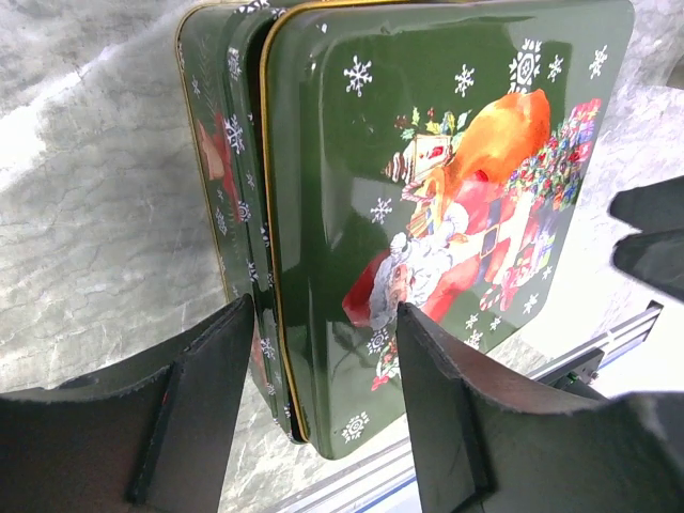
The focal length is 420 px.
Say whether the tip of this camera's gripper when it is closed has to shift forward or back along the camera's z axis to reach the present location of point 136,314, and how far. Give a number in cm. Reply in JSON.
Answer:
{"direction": "forward", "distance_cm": 2.5}

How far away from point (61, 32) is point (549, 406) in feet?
0.507

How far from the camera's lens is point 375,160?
116 millimetres

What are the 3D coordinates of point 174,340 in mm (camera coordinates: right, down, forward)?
(-41, 20, 102)

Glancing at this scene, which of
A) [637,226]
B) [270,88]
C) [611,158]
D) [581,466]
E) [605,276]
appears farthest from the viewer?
[605,276]

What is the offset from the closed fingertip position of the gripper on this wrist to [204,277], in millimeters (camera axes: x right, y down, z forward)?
(-54, -10, 34)

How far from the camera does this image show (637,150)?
36.2 centimetres

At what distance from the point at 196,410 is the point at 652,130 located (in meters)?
0.433

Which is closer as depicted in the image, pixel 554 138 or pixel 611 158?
pixel 554 138

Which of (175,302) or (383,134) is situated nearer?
(383,134)

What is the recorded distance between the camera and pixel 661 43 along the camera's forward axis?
304 mm

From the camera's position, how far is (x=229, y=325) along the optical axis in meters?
0.120

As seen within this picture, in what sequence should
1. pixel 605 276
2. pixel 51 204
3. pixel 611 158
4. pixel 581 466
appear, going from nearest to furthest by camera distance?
pixel 581 466 < pixel 51 204 < pixel 611 158 < pixel 605 276

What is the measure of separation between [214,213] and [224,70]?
65 millimetres

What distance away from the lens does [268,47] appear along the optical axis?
9.6 centimetres

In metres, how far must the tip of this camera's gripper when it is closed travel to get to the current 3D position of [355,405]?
0.045

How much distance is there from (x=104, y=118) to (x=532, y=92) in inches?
5.80

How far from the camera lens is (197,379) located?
0.092 m

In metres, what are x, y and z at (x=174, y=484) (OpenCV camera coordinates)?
(-0.032, 0.044, 0.081)

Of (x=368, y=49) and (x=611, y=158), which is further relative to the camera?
(x=611, y=158)

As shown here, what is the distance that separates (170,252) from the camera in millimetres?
170

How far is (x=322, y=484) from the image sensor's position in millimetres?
325

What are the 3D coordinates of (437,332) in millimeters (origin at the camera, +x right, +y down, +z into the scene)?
(26, 19, 110)

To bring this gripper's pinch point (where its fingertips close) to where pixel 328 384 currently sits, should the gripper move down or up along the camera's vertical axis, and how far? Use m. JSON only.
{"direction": "down", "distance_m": 0.027}

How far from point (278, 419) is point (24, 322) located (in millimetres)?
105

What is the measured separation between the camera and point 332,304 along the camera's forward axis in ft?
0.430

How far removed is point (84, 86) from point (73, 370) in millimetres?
111
